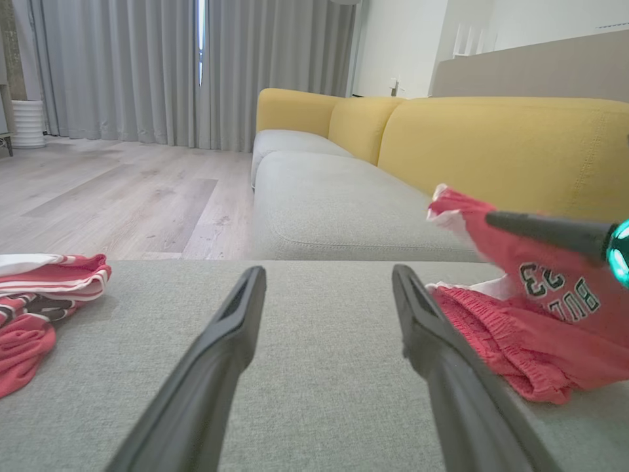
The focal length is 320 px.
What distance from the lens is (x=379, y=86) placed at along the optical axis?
101.12 inches

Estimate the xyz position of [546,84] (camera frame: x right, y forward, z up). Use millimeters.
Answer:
(779, 1045, 512)

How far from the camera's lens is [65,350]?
9.46 inches

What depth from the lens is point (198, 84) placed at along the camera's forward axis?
3309 millimetres

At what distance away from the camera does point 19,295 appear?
0.241 metres

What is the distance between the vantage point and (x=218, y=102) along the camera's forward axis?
11.160 feet

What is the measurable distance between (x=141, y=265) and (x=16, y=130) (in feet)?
9.466

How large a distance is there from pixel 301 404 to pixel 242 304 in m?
0.163

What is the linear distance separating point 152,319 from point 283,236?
36.9 cm

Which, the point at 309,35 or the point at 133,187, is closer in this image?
the point at 133,187

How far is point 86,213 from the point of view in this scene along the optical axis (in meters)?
1.487

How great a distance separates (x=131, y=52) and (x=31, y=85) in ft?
3.002

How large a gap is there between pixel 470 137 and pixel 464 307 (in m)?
0.834

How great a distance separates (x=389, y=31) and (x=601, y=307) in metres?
2.720

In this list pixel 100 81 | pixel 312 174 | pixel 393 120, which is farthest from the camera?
pixel 100 81

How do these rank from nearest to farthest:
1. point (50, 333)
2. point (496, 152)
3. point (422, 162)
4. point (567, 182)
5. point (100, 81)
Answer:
point (50, 333) → point (567, 182) → point (496, 152) → point (422, 162) → point (100, 81)

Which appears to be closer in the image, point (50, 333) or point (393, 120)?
point (50, 333)

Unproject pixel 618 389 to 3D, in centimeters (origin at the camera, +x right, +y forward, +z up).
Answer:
(26.6, 25.4, -13.4)

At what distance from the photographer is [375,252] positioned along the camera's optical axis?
634 mm

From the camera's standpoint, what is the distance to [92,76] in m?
3.121

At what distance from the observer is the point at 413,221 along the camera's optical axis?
0.720 m

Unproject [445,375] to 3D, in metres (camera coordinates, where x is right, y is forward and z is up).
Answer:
(0.029, 0.069, -0.031)

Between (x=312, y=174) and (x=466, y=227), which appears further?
(x=312, y=174)
